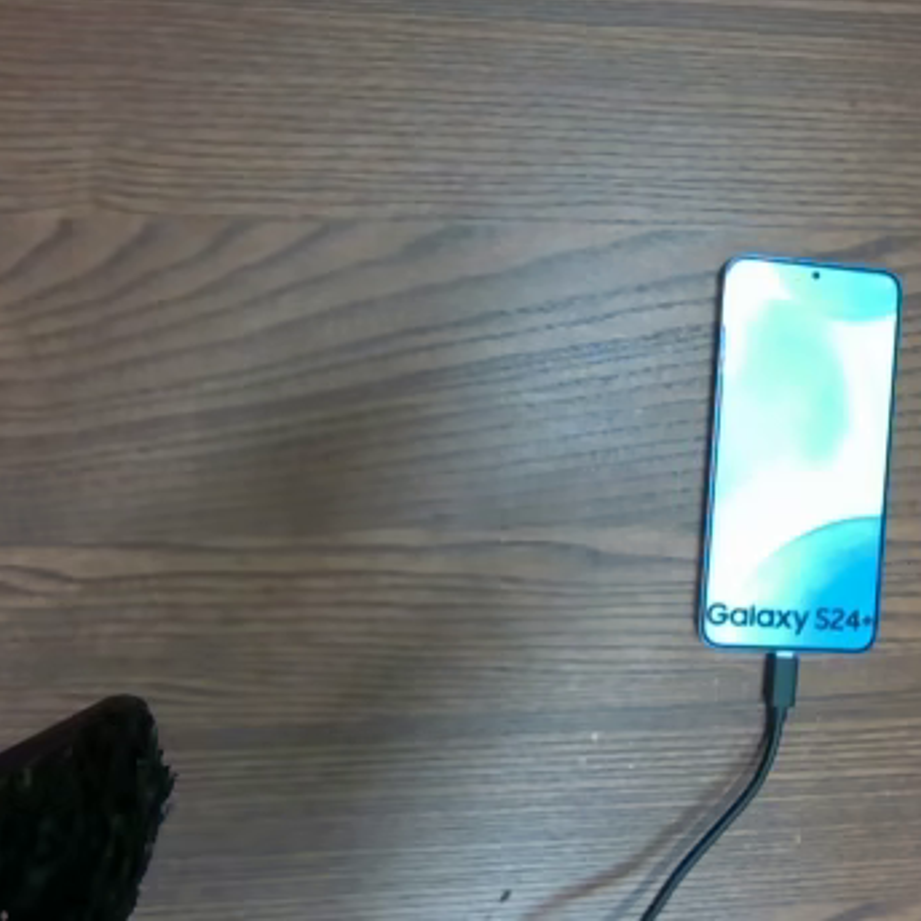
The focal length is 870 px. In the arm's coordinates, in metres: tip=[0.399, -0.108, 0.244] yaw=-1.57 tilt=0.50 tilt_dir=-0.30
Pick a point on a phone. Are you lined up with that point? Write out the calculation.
Phone: at (796, 491)
Where the gripper would land: (484, 535)
Offset right in the image ≈ 0.125 m
Offset up in the image ≈ 0.018 m
Image right, in the arm's axes = (cos(yaw), sin(yaw)) = (cos(-1.57), sin(-1.57)) = (0.001, -1.000)
Image up, in the arm's axes = (-sin(yaw), cos(yaw)) = (1.000, 0.001)
Move = offset right × image right + offset up × image up = 0.125 × (0.001, -1.000) + 0.018 × (1.000, 0.001) = (0.018, -0.125) m
New position = tip + move = (0.399, -0.108) + (0.018, -0.125) = (0.417, -0.233) m
Distance to move = √(0.018² + (-0.125)²) = 0.126 m
Lined up (within 0.02 m)? 0.126 ≥ 0.02, so no
